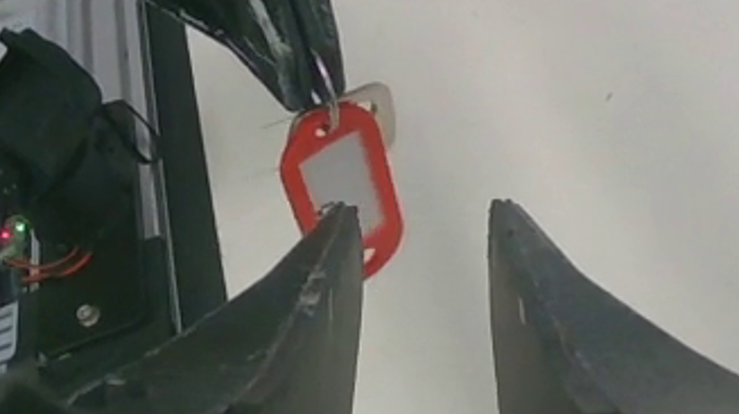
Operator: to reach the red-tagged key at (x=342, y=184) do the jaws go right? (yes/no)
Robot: No
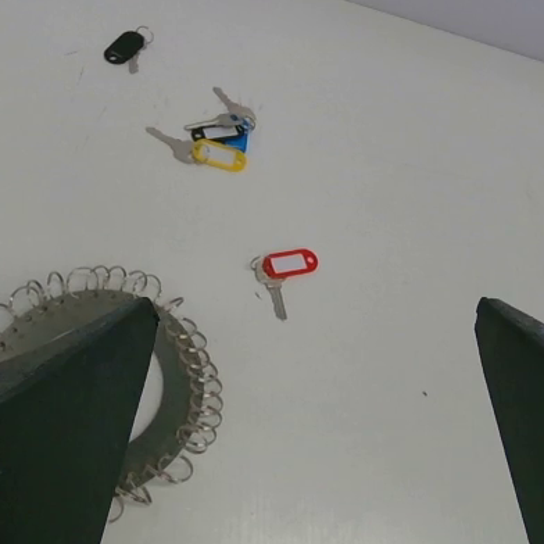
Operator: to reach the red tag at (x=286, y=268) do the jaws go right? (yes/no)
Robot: No
